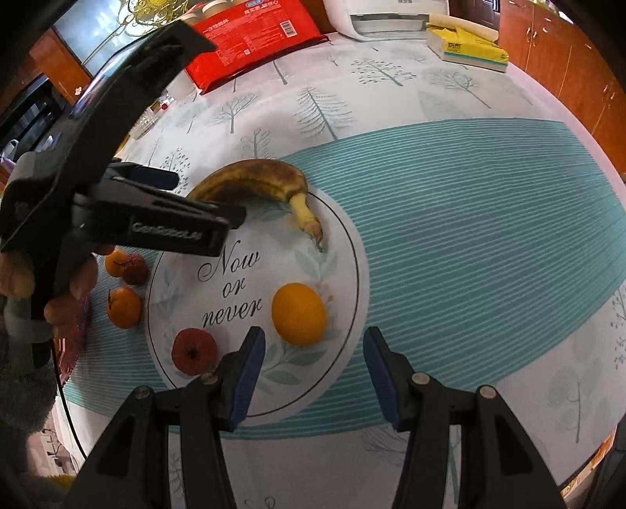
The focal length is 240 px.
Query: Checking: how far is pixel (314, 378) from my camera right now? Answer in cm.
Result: Roughly 13.6cm from the viewpoint.
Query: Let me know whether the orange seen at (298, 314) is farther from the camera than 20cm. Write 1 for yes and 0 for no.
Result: 0
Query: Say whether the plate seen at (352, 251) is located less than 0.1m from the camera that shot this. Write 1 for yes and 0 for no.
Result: 0
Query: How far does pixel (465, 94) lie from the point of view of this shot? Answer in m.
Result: I'd say 0.198m.
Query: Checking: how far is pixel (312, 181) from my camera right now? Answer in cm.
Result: About 19.2cm from the camera.
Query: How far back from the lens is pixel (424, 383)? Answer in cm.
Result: Somewhere near 7.2cm.
